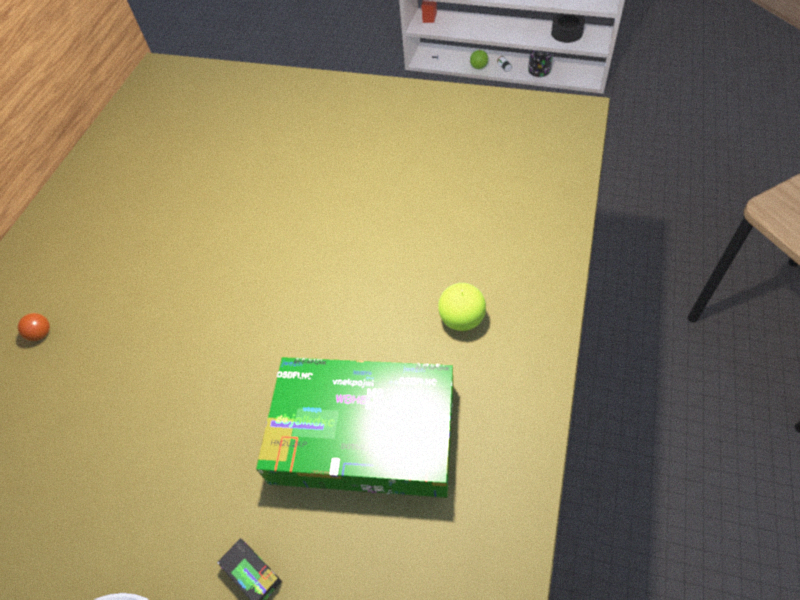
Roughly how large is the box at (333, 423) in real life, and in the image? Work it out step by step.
Actual span ≈ 23.3 cm
Edges: (267, 419), (450, 431)
Span in the image = sqrt((450 - 267)^2 + (431 - 419)^2) = 183 px
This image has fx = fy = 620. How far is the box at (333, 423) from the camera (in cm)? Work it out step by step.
Distance from the camera = focal length * actual span / span in the image = 620 * 23.3 / 183 = 78.9 cm
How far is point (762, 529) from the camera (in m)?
1.433
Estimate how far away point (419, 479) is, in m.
0.732
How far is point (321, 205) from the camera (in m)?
1.075
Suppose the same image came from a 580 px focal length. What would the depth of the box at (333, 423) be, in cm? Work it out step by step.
Distance from the camera = focal length * actual span / span in the image = 580 * 23.3 / 183 = 73.8 cm
